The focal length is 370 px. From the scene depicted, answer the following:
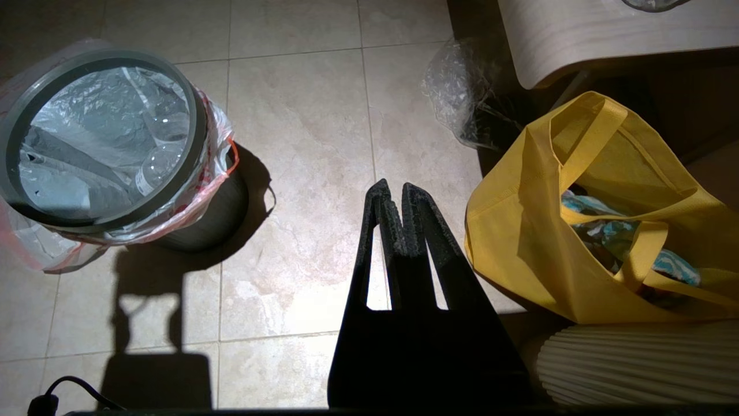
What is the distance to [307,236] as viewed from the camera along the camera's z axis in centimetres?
71.8

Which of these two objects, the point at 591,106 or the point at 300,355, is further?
the point at 300,355

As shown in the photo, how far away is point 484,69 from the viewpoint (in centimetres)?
75.1

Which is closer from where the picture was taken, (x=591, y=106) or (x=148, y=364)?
(x=591, y=106)

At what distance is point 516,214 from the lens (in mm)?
564

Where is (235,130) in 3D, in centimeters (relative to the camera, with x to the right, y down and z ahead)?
(-28.5, -16.6, 78.8)

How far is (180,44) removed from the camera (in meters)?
0.85

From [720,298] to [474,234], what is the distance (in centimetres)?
34.1

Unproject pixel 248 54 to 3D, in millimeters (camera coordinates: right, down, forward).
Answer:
(-273, -347, 833)

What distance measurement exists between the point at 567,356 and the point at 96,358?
775 millimetres

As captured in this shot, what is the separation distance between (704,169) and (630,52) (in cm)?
46.6

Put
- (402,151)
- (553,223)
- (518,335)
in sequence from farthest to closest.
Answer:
(402,151) → (518,335) → (553,223)

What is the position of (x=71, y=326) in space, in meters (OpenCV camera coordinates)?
(-0.550, 0.215, 0.680)

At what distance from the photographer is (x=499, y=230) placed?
1.995 feet

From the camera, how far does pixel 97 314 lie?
685 millimetres

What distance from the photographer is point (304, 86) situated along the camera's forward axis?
809 millimetres

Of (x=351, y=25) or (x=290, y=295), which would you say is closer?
(x=290, y=295)

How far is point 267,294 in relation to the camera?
27.07 inches

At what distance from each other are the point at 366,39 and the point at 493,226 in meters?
0.52

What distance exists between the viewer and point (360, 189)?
751mm

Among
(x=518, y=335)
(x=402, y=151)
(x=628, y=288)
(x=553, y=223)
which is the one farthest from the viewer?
(x=402, y=151)

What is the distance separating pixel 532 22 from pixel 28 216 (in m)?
0.63

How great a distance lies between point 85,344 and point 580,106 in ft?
2.85
